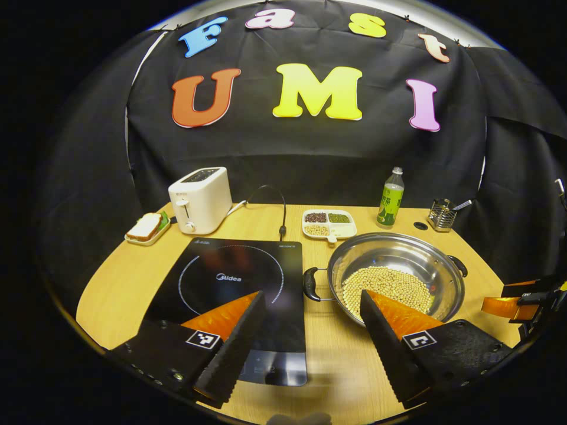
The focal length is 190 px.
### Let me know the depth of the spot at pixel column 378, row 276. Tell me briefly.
Close to 12.6 inches.

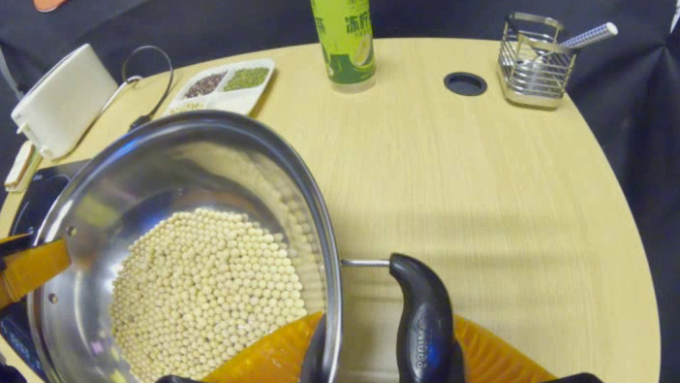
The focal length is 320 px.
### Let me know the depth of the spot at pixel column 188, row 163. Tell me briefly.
Close to 8.8 inches.

